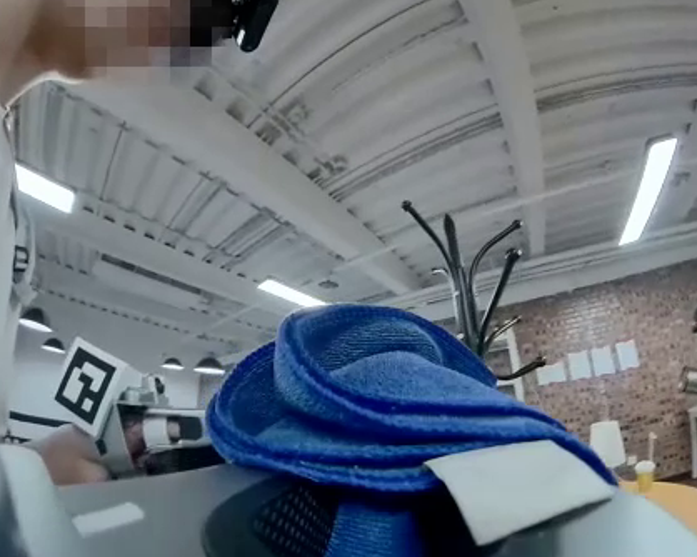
[request] Does the point at (274, 287) appear deeper in the image than the point at (349, 117)?
[reply] Yes.
[request] Guess how far the point at (592, 412) is from the lens. Give it in centimeters. Use a full sentence.
[reply] In this image, the depth of the point at (592, 412) is roughly 149 cm.
[request] Given the point at (529, 396) and the point at (442, 145), return the one closer to the camera. Use a full sentence.
[reply] In this photo, of the point at (529, 396) and the point at (442, 145), the one closer to the camera is the point at (442, 145).
